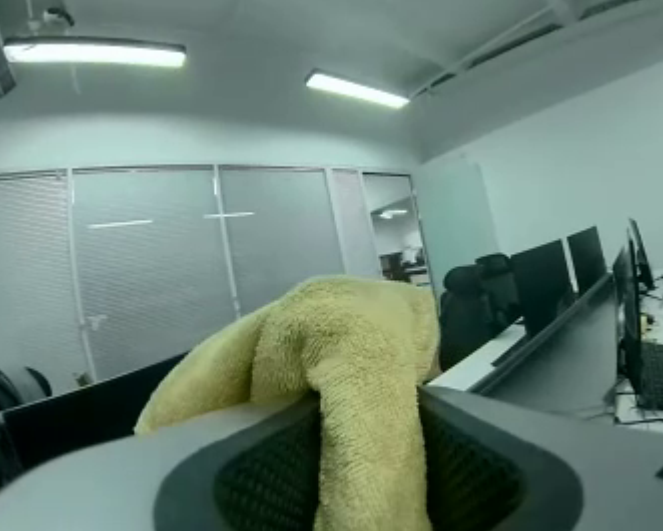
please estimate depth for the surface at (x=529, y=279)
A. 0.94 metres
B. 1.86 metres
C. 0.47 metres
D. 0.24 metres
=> A
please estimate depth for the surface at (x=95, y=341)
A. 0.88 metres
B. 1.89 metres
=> B
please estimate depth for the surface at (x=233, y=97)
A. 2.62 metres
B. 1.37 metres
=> A
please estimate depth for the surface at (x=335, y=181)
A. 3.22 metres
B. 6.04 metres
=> A
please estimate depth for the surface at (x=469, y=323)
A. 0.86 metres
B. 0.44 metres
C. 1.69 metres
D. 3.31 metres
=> C
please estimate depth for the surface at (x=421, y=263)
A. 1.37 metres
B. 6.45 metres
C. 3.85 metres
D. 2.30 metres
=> C
